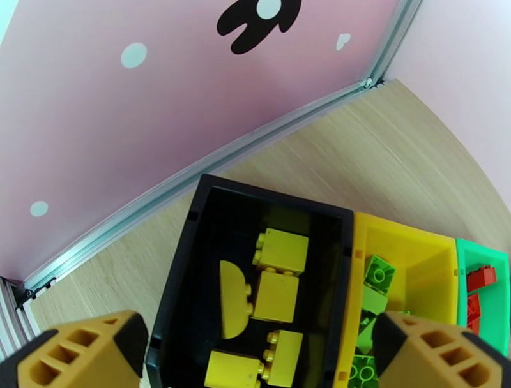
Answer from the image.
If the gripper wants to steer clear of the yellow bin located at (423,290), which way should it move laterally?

left

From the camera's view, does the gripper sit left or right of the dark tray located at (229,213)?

right

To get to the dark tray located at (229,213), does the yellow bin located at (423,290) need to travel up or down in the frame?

up

